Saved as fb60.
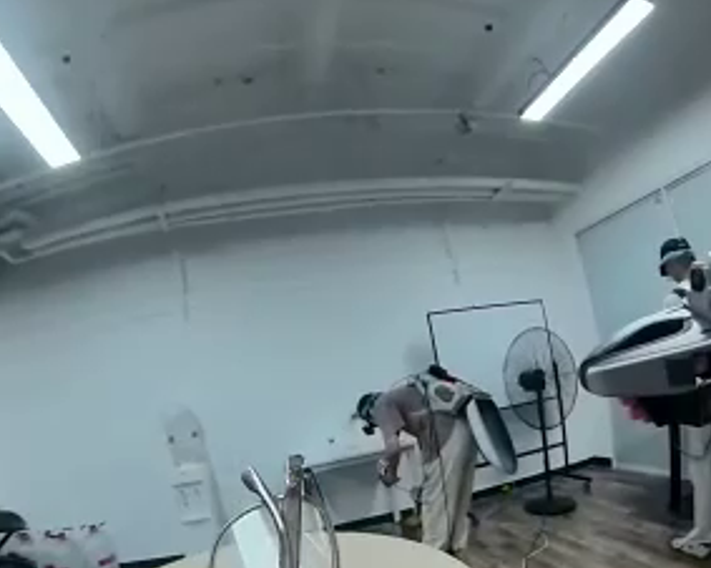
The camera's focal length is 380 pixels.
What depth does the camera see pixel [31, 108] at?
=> 1.48 m
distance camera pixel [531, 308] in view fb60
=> 3.47 m
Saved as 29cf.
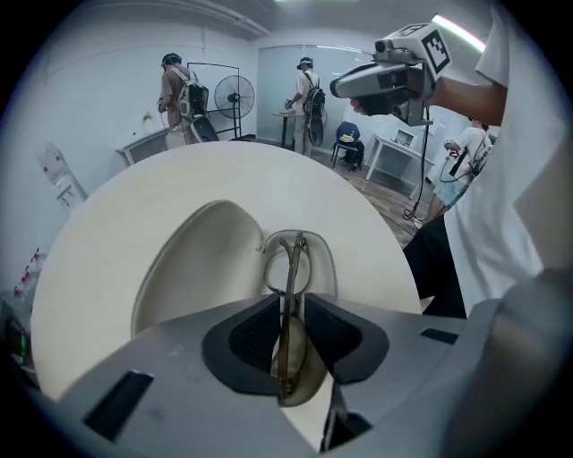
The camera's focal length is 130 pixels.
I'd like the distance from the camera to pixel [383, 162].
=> 2.40 m
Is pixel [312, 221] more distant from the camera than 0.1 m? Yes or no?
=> yes
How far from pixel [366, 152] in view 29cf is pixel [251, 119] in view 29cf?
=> 2.98 m
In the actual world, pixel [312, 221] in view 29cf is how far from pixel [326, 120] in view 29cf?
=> 3.21 m
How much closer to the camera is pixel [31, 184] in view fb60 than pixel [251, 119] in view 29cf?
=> 0.49 m
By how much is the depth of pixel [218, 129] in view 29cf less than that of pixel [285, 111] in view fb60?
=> 1.15 m
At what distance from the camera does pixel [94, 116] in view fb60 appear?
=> 2.60 m
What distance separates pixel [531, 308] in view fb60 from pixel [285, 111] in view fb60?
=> 2.75 m
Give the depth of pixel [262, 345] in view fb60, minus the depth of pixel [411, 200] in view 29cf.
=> 1.09 m
